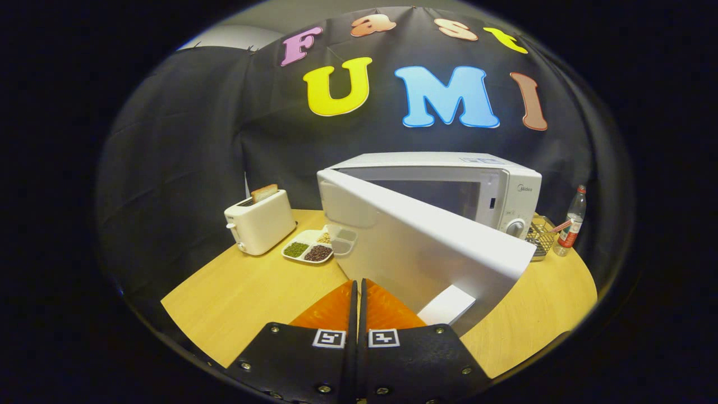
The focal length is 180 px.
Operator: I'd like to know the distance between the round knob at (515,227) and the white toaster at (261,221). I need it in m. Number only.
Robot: 0.589
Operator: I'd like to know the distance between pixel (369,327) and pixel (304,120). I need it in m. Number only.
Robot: 0.808
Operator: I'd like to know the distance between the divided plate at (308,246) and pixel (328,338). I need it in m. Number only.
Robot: 0.454
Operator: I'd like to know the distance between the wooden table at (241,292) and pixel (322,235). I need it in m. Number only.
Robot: 0.308
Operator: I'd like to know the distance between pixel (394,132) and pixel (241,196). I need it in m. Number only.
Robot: 0.812
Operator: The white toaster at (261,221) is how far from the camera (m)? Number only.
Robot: 0.455
